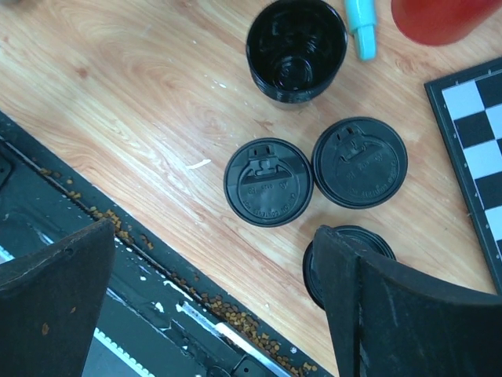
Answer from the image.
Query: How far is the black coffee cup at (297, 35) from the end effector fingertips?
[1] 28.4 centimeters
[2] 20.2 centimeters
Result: [1]
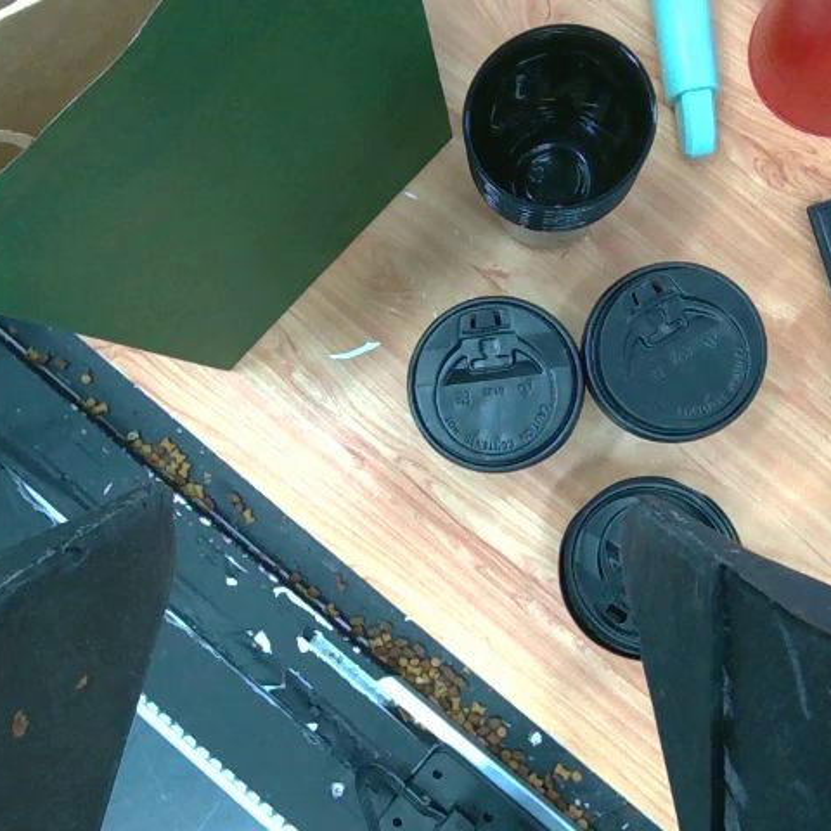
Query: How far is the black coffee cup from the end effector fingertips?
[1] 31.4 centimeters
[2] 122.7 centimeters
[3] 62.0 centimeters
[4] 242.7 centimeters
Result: [1]
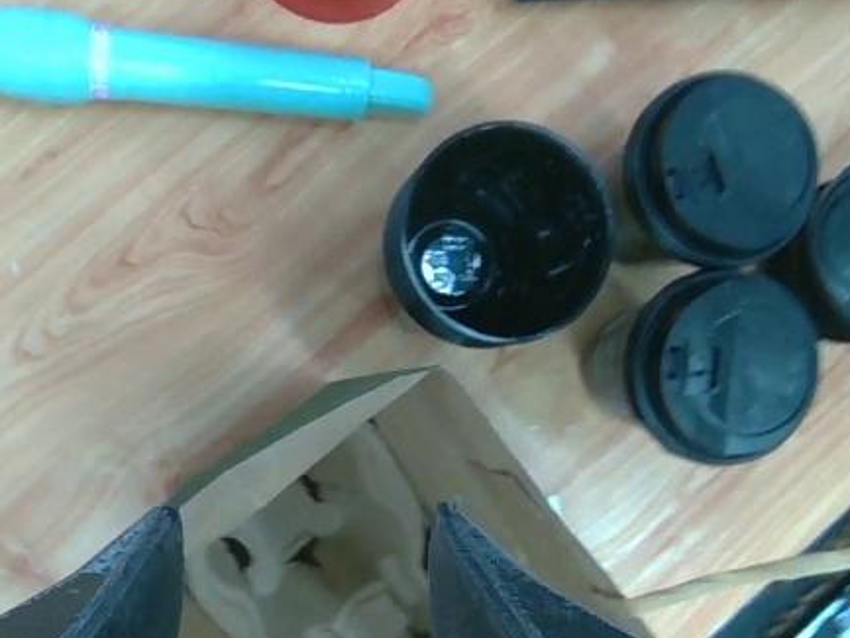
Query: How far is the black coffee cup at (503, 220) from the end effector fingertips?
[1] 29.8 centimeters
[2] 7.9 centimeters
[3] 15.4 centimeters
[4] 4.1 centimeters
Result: [1]
